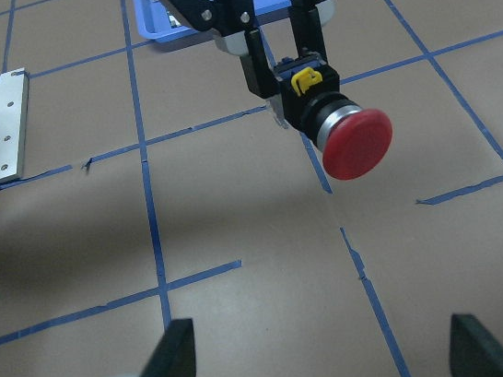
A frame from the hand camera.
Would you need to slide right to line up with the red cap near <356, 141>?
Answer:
yes
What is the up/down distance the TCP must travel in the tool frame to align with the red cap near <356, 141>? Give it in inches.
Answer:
up 2.7
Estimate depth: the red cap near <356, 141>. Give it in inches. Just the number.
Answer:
9.1
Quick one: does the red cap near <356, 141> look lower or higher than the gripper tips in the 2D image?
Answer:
higher
